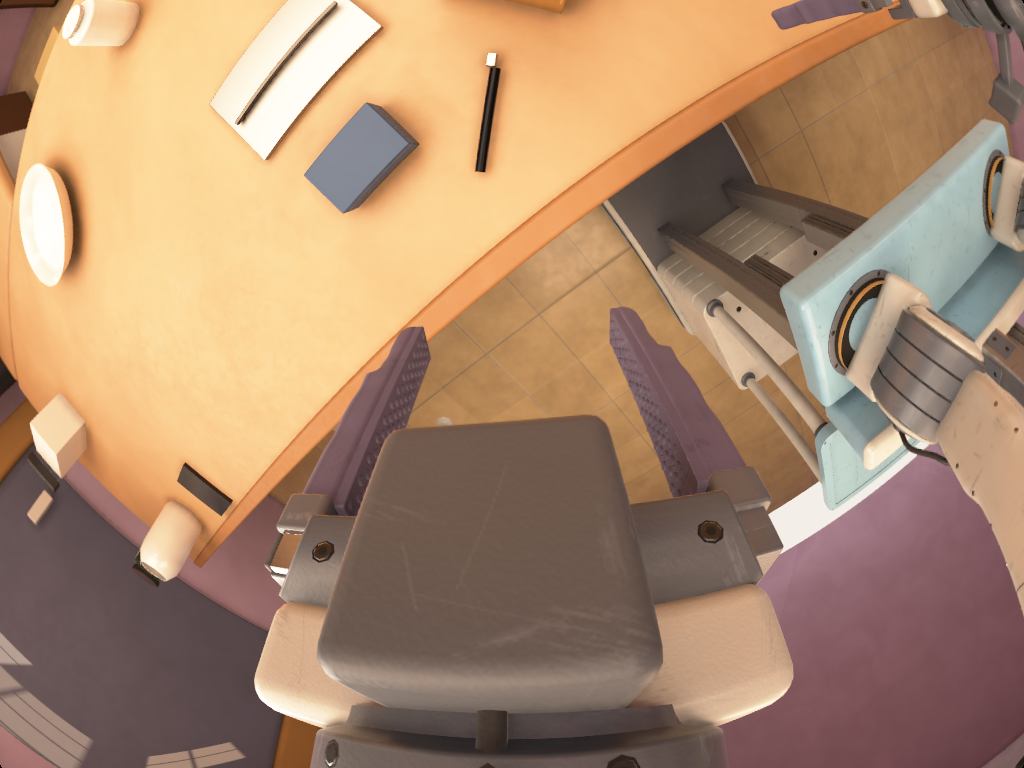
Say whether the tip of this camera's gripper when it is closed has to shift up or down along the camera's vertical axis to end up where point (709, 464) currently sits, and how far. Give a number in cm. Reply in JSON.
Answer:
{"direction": "down", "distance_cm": 4.1}

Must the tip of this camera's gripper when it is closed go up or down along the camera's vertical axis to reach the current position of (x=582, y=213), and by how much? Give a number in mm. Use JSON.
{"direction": "up", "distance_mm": 232}

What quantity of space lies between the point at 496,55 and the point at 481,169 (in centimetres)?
17.5

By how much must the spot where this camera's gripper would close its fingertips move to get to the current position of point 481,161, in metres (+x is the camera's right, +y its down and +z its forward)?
(-0.046, -0.292, 0.314)

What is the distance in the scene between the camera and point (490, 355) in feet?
5.673

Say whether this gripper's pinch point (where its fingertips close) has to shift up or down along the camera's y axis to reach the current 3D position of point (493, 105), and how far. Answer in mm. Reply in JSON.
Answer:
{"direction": "up", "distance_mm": 364}

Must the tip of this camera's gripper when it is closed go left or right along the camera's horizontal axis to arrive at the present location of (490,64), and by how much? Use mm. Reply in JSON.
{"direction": "left", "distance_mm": 32}

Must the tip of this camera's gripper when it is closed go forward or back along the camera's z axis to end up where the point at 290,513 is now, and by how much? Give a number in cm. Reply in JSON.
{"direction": "back", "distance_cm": 9.1}

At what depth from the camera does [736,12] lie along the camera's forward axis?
32.1 cm

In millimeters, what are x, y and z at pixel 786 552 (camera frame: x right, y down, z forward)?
(2743, 1683, 2902)

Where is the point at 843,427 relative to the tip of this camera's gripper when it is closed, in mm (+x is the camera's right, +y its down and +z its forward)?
(409, 76, 183)

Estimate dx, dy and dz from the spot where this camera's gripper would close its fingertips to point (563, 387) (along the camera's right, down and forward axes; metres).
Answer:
(0.243, 0.039, 1.657)

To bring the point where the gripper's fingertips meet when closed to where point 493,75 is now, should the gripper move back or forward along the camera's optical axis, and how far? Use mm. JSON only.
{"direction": "forward", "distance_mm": 241}

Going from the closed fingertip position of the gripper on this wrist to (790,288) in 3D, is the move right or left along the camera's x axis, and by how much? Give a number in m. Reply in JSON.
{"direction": "right", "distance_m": 0.279}

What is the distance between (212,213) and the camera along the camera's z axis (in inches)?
19.83

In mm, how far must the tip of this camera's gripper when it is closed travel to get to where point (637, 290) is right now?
1526

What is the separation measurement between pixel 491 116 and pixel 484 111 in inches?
0.49

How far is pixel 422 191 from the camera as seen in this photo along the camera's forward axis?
1.697ft

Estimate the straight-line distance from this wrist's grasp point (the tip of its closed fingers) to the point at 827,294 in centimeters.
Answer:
33.0
